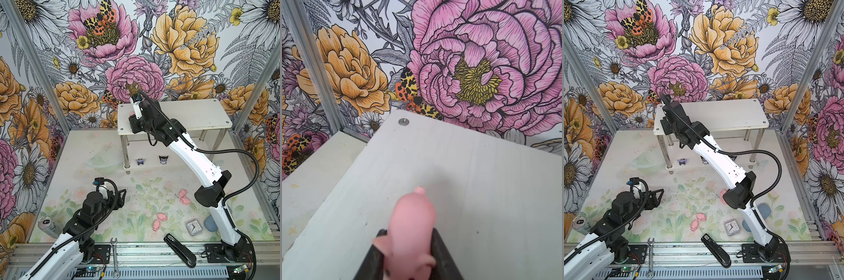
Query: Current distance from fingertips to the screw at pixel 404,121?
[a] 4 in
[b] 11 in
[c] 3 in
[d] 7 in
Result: [a] 4 in
